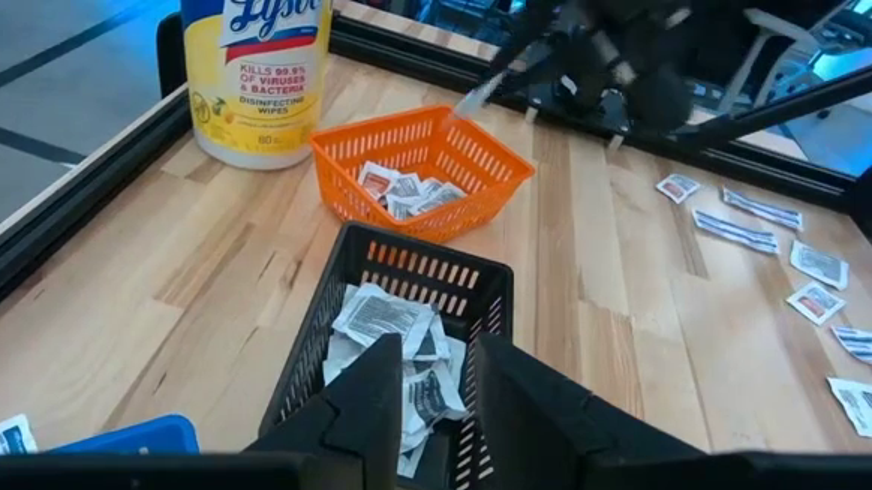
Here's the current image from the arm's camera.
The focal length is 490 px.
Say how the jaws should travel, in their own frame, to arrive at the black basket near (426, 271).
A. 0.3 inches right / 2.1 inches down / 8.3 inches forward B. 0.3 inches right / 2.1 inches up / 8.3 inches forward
A. 0.3 inches right / 2.1 inches down / 8.3 inches forward
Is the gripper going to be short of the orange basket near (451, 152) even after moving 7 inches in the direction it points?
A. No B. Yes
B. Yes
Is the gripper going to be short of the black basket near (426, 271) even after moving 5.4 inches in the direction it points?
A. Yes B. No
A. Yes
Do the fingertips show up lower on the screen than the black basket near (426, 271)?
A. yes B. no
A. yes
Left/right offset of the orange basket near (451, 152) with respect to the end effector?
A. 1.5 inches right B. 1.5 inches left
A. 1.5 inches right
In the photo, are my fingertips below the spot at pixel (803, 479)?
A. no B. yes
A. no
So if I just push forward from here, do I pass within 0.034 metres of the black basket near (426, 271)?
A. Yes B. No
B. No
